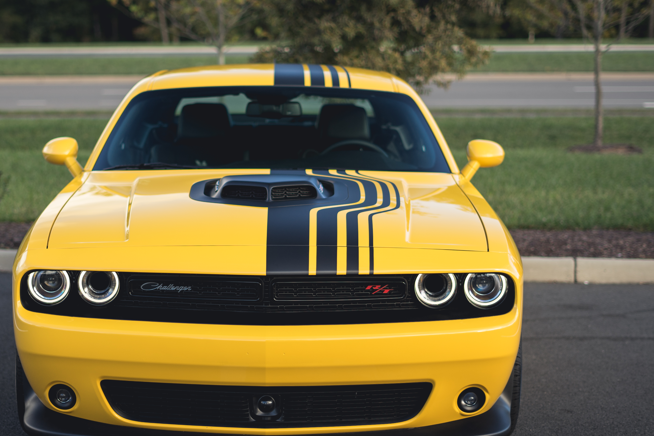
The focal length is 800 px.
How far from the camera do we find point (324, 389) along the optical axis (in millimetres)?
2759

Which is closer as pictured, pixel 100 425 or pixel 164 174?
pixel 100 425

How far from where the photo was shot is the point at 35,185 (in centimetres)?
907

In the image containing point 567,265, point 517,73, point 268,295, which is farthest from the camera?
point 517,73

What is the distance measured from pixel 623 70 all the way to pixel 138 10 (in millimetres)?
15886

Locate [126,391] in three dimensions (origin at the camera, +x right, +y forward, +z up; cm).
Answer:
(-71, 277, -61)

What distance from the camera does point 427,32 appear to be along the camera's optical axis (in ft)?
34.2

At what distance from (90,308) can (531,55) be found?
26152 mm

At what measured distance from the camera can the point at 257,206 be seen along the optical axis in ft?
10.2

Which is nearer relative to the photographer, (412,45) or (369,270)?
(369,270)

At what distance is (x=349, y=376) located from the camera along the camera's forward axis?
2720 millimetres

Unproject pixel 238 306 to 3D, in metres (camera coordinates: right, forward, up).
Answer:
(-0.31, 2.76, -0.31)

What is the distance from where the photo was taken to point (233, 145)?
4568 mm

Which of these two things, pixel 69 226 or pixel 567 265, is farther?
pixel 567 265

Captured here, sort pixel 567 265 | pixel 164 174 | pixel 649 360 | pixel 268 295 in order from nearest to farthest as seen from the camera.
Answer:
pixel 268 295 < pixel 164 174 < pixel 649 360 < pixel 567 265

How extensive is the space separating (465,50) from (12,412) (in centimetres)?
844

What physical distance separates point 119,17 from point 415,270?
59.0m

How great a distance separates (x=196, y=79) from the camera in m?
4.41

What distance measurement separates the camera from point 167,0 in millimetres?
13983

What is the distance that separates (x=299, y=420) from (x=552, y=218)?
5371mm

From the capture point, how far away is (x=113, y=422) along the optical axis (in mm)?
2801

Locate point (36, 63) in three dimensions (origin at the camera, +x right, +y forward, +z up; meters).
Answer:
(-9.33, 25.04, 4.95)

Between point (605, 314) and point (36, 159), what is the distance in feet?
27.5
